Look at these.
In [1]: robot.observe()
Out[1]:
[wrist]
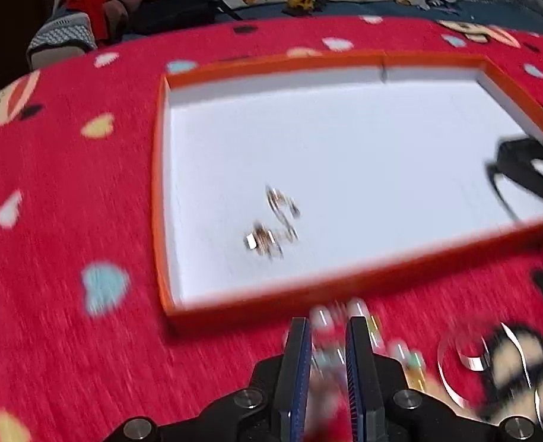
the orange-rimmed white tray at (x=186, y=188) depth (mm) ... 219
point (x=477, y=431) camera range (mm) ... 62
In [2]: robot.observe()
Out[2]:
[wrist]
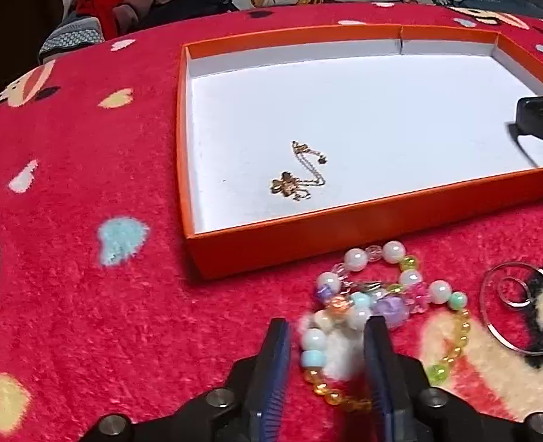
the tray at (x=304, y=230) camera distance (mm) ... 140
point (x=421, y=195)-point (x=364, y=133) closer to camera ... point (x=421, y=195)
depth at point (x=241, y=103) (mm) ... 241
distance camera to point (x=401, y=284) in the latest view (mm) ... 140
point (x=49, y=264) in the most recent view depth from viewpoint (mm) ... 170
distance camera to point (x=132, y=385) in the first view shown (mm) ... 148
